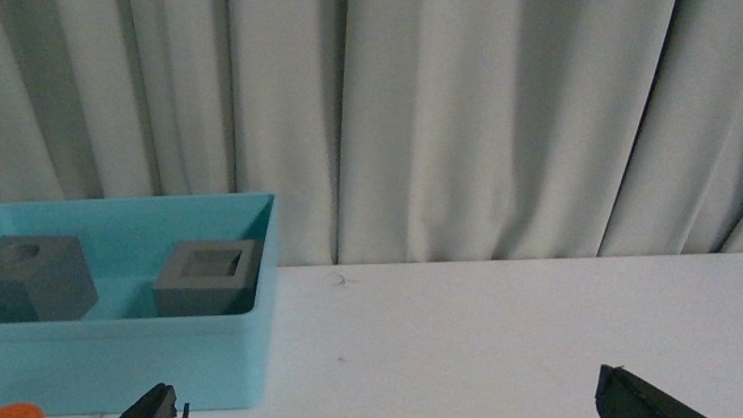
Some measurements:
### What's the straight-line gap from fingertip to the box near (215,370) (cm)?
33.2

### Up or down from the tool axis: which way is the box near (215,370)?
down

